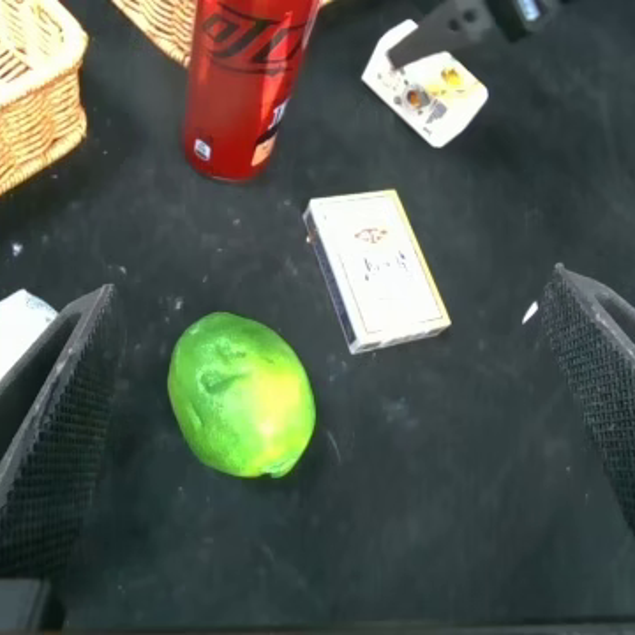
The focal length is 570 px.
distance from camera to the green fruit ... 25 cm
the green fruit width, estimated ... 7 cm
